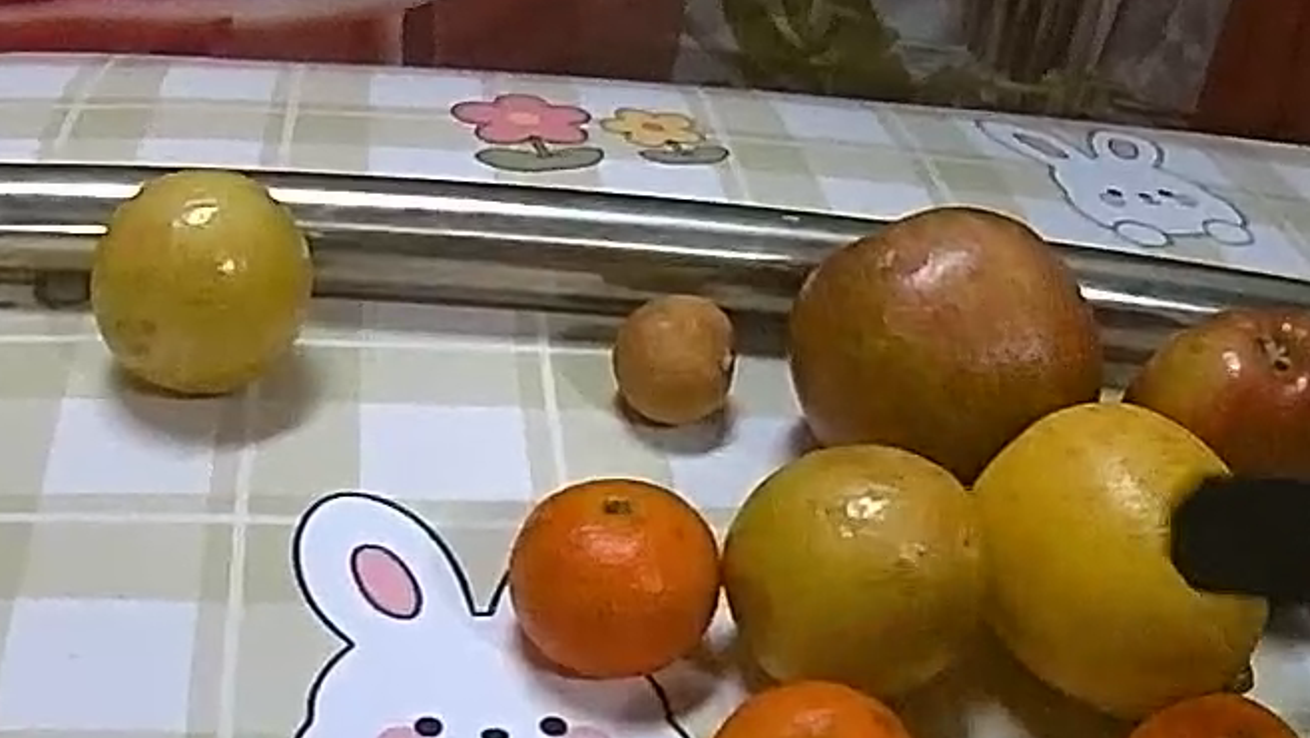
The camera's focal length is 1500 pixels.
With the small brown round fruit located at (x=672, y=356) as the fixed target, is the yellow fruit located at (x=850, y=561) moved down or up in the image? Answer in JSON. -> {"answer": "up"}
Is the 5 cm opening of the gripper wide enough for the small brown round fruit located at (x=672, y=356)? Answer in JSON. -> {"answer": true}
